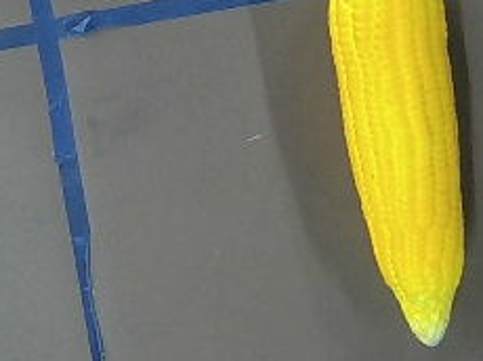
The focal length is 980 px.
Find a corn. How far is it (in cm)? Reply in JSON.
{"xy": [387, 11], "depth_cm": 42.1}
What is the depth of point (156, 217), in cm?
48.2
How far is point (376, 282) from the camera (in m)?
0.495
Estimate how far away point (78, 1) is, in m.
0.459
